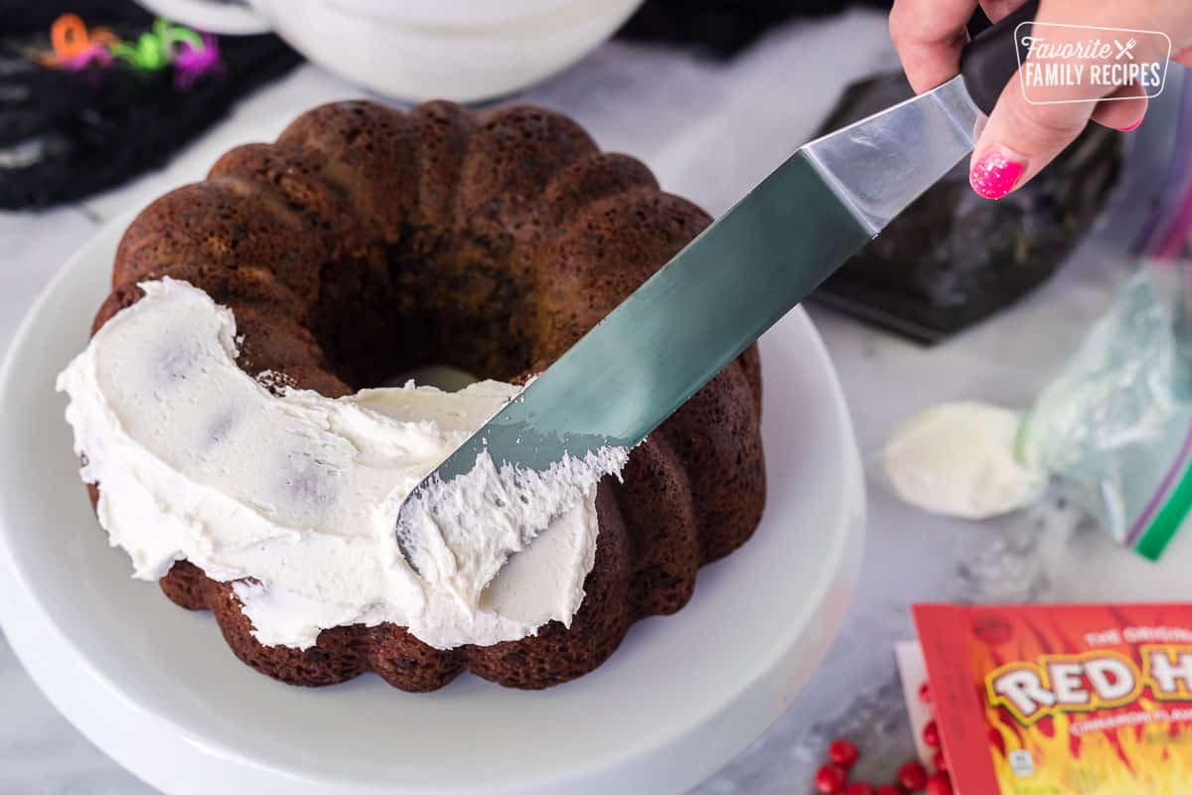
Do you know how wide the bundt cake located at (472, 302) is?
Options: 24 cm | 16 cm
24 cm
